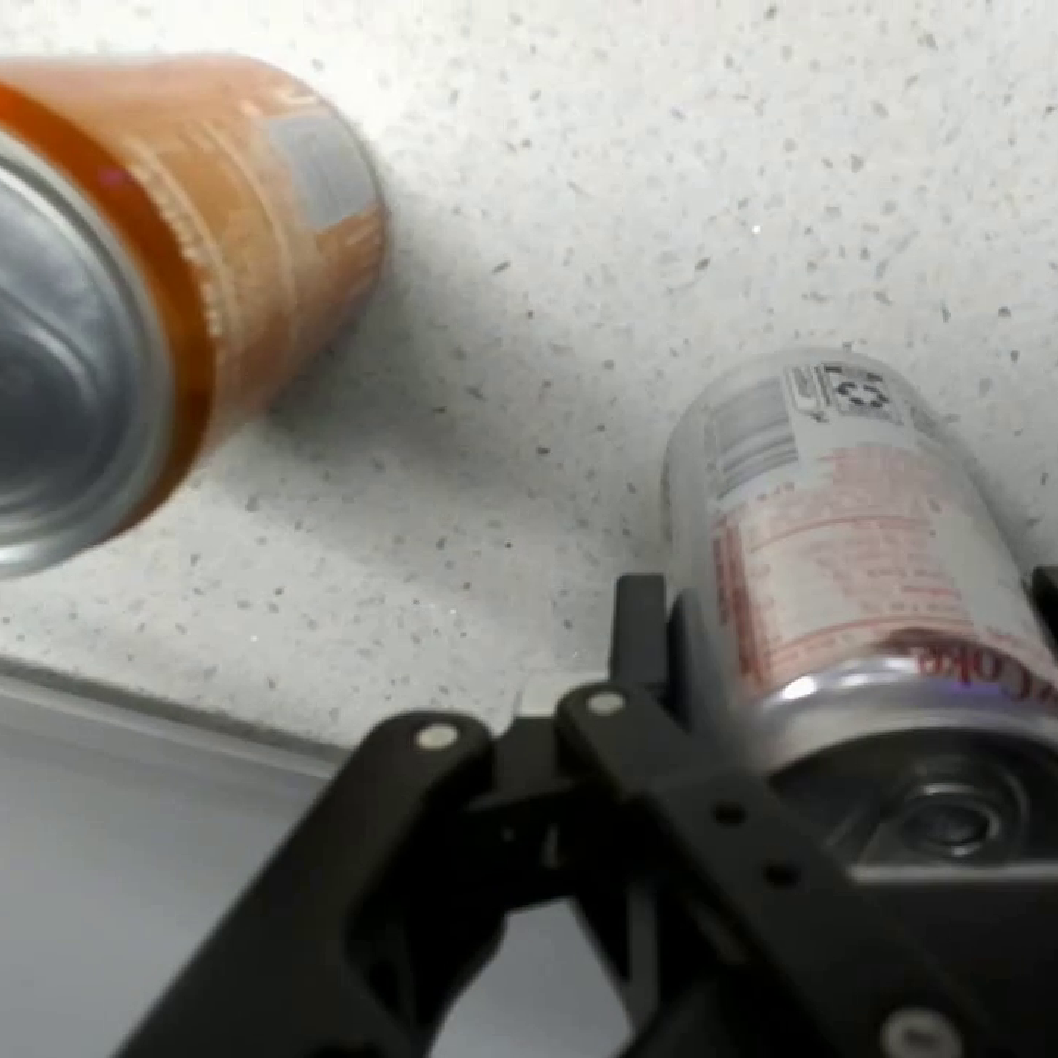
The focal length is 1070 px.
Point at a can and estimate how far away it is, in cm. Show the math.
Pixel: (47, 247)
Edge pixels: (41, 61), (48, 565)
Apparent span = sqrt((48 - 41)^2 + (565 - 61)^2) = 504 px
True span: about 5.7 cm
Distance from the camera = focal length * true span / apparent span = 1070 * 5.7 / 504 = 12.1 cm
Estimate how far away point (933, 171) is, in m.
0.21
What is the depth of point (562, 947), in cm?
28.2
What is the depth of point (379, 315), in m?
0.22
